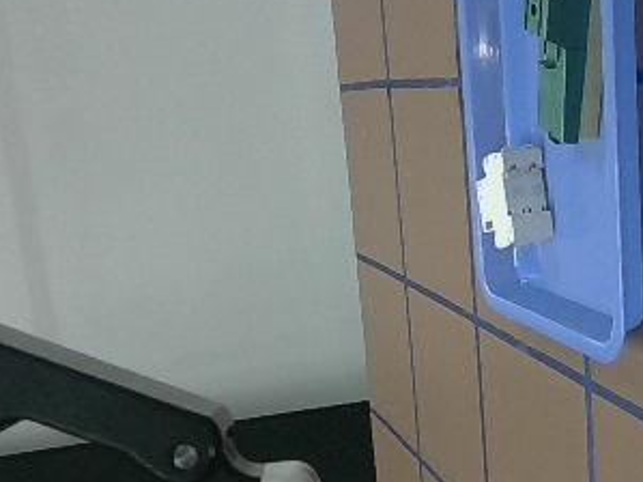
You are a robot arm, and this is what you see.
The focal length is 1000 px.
What is the distance between the camera and the spot at pixel (497, 74), in mm? Answer in JSON.
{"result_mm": 871}
Depth of the spot at pixel (553, 203) from the viewer, in mm? Answer in JSON.
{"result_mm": 793}
Of the spot at pixel (635, 229) and the spot at pixel (143, 289), is the latter farther from the camera? Answer in JSON.
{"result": true}
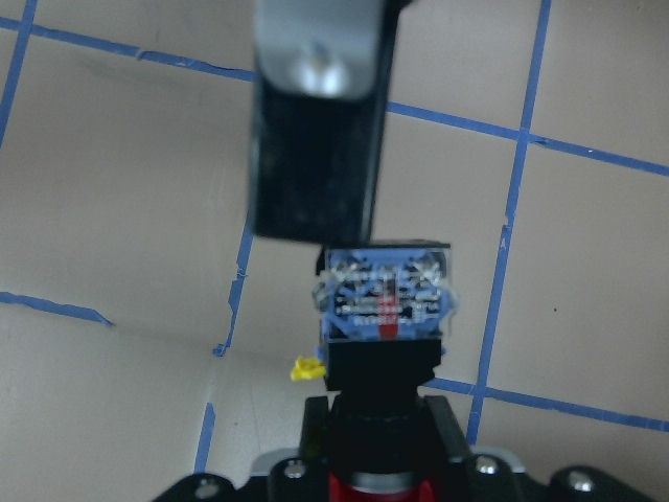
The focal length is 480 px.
What is the distance between the camera and the spot at pixel (210, 65), in mm? Answer in JSON.
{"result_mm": 452}
Depth of the spot at pixel (416, 111) from the viewer, in mm? Answer in JSON.
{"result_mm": 462}
Of the spot at pixel (200, 85) and the spot at pixel (430, 288), is the latter farther from the camera? Answer in JSON.
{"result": false}
